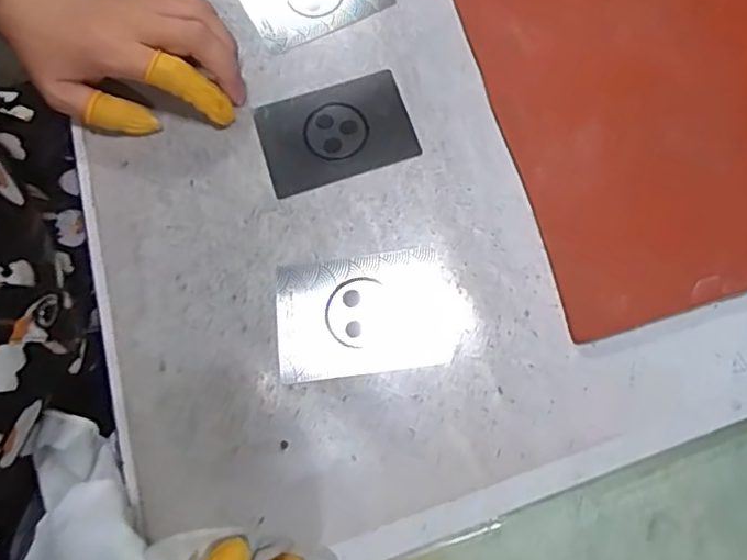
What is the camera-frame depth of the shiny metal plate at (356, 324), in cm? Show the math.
Edges: (276, 334), (454, 311)
Actual size across the line of sight ≈ 9.5 cm
Size in pixels = sqrt((454 - 276)^2 + (334 - 311)^2) = 179 px
Focal length ≈ 630 px
Distance = focal length * actual size / size in pixels = 630 * 9.5 / 179 = 33.4 cm
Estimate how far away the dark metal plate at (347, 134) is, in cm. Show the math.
Edges: (263, 156), (408, 113)
Actual size across the line of sight ≈ 8.9 cm
Size in pixels = sqrt((408 - 263)^2 + (156 - 113)^2) = 151 px
Distance = focal length * actual size / size in pixels = 630 * 8.9 / 151 = 37.1 cm
